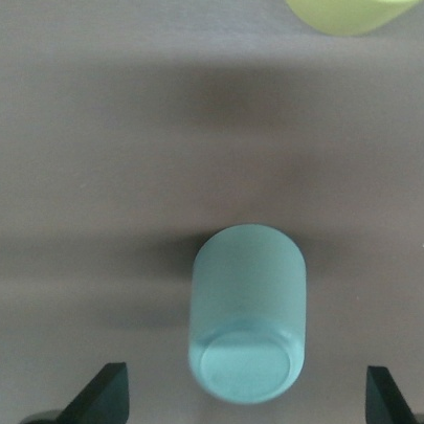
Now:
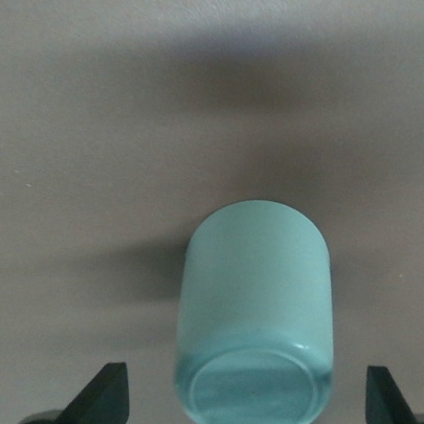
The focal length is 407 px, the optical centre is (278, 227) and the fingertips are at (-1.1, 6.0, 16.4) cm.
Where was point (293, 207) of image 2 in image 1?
[285, 231]
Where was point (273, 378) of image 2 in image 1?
[262, 355]
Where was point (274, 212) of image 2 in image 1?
[273, 234]
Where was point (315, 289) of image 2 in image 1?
[296, 296]
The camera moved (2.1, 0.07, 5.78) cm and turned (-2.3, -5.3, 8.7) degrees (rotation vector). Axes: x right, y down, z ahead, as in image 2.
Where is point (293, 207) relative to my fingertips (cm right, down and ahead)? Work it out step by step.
Match in image 1: (285, 231)
Lens distortion: small
With the camera's turn undone = (285, 231) rotated by (2.3, 5.3, -8.7) degrees = (322, 211)
Shift in x = 322 − 293 = 29 px
Pixels from centre = 322 − 278 = 44 px
Depth = (focal length × move right − pixels from centre × move ahead) / shift = (407 × 2.1 − 44 × 5.78) / 29 = (854.7 − 254.32) / 29 = 600.38 / 29 = 20.7 cm
Right of the camera = (x − centre x) × depth / focal length = (293 − 278) × 20.7 / 407 = 0.8 cm
Down from the camera = (y − centre y) × depth / focal length = (207 − 227) × 20.7 / 407 = -1.0 cm
Offset = (right, down, depth) − fingertips = (0.8, -1.0, 20.7) − (-1.1, 6.0, 16.4) = (1.9, -7.0, 4.3) cm
Between the fingers? no
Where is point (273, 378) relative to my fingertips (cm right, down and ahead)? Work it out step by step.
Match in image 1: (262, 355)
Lens distortion: small
With the camera's turn undone = (262, 355) rotated by (2.3, 5.3, -8.7) degrees = (318, 336)
Shift in x = 318 − 273 = 45 px
Pixels from centre = 318 − 278 = 40 px
Depth = (focal length × move right − pixels from centre × move ahead) / shift = (407 × 2.1 − 40 × 5.78) / 45 = (854.7 − 231.2) / 45 = 623.5 / 45 = 13.9 cm
Right of the camera = (x − centre x) × depth / focal length = (273 − 278) × 13.9 / 407 = -0.2 cm
Down from the camera = (y − centre y) × depth / focal length = (378 − 227) × 13.9 / 407 = 5.2 cm
Offset = (right, down, depth) − fingertips = (-0.2, 5.2, 13.9) − (-1.1, 6.0, 16.4) = (0.9, -0.8, -2.5) cm
Between the fingers? maybe
